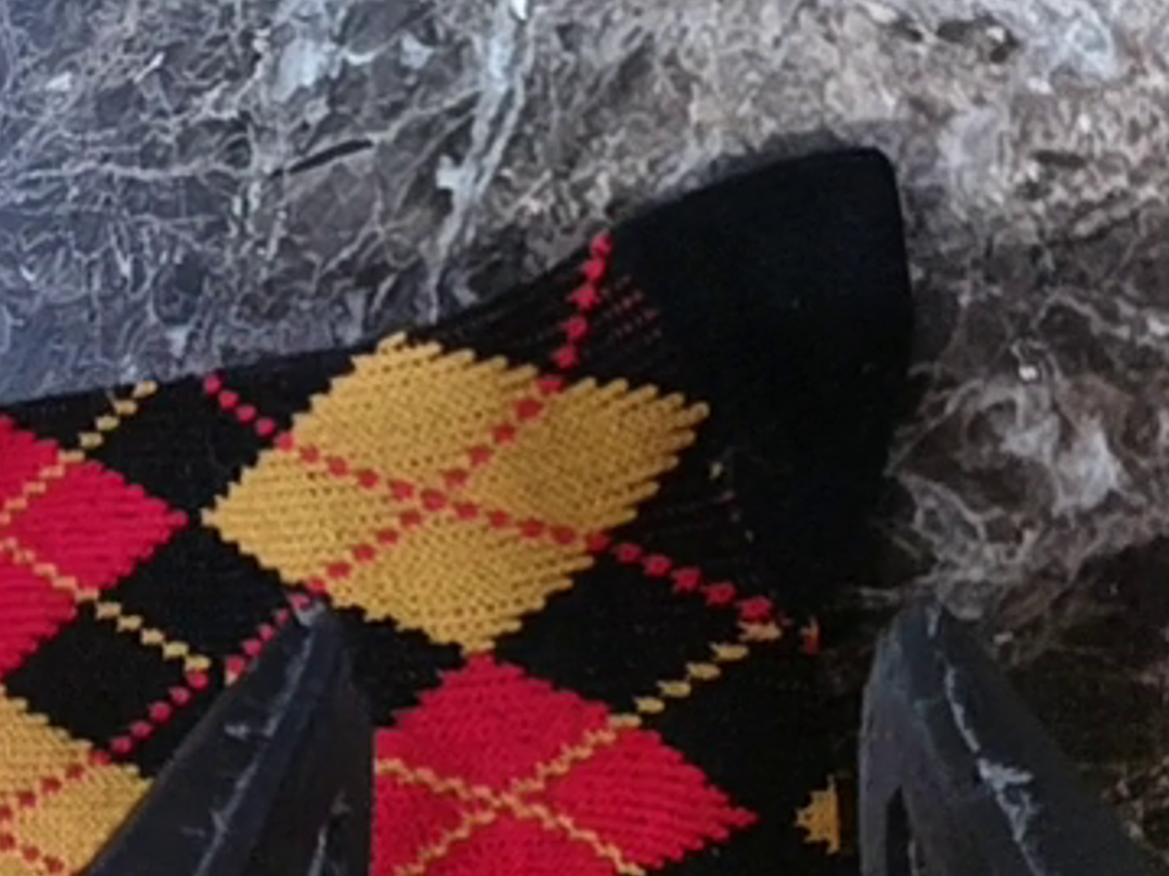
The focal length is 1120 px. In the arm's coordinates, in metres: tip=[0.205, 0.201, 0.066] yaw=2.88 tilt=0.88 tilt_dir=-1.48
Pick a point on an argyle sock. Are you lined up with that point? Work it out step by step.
Argyle sock: at (577, 503)
Where the gripper would land if lowered vertically: (759, 625)
Gap right in the image ≈ -0.018 m
Gap up in the image ≈ 0.013 m
Image right, in the arm's axes = (cos(yaw), sin(yaw)) = (cos(2.88), sin(2.88)) = (-0.966, 0.259)
Image up, in the arm's axes = (-sin(yaw), cos(yaw)) = (-0.259, -0.966)
Move = gap right × image right + gap up × image up = -0.018 × (-0.966, 0.259) + 0.013 × (-0.259, -0.966) = (0.014, -0.017) m
Target = tip + move = (0.205, 0.201) + (0.014, -0.017) = (0.219, 0.184) m
Length of the move = √(0.014² + (-0.017)²) = 0.022 m
Lined up (within 0.02 m)? 0.022 ≥ 0.02, so no
